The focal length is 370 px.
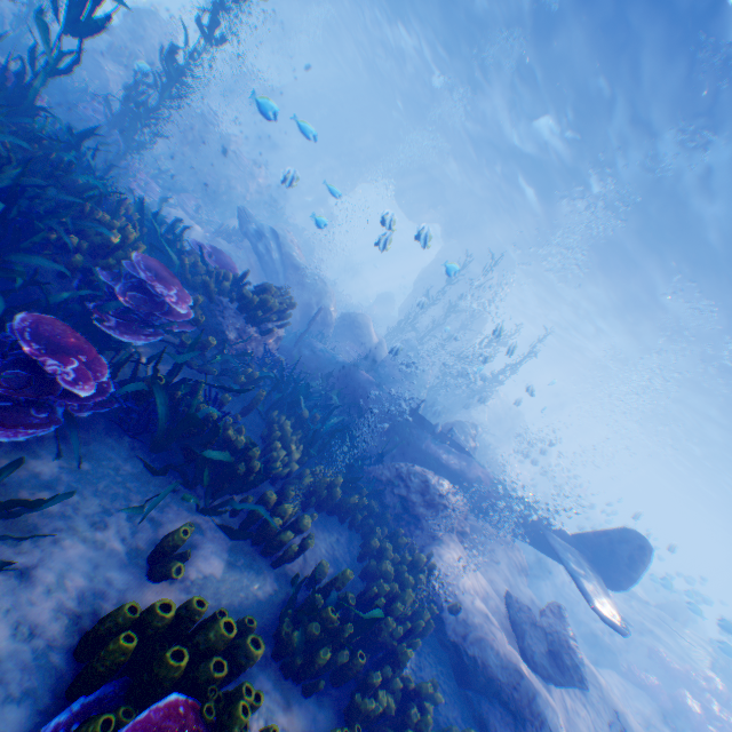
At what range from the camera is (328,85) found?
28.9m

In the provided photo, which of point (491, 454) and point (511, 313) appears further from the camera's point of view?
point (511, 313)

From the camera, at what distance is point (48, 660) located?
2490 millimetres

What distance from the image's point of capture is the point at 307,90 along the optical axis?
29.2m

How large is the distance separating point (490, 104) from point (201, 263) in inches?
666

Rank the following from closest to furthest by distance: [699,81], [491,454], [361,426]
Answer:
[361,426] < [699,81] < [491,454]

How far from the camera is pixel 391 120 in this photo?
93.9 ft

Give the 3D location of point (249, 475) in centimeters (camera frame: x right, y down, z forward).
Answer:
(-151, 142, 476)

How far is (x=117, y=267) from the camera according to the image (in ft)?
17.7

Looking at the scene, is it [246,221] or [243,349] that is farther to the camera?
[246,221]

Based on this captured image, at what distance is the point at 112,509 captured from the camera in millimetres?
3568

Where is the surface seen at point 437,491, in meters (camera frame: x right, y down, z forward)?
(1.41, 2.48, 7.24)

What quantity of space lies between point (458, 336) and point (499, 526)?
5.90 m

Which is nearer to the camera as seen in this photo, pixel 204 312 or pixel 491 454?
pixel 204 312

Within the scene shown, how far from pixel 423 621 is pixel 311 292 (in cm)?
1084

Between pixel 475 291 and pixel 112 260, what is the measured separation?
27.0 metres

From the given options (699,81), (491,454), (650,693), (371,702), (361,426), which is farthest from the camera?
(491,454)

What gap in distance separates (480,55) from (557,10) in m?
4.72

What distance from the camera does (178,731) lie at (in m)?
2.12

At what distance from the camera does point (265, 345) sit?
8016 millimetres

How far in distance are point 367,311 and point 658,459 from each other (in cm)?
4271

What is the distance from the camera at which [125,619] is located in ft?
8.20

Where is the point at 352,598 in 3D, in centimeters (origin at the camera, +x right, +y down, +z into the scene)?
(-16, 289, 454)
